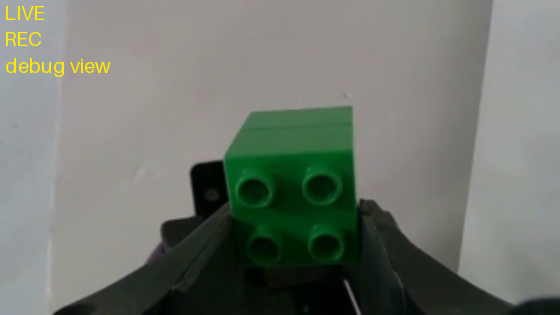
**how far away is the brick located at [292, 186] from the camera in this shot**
121 mm

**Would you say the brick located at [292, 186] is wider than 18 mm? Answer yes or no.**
yes

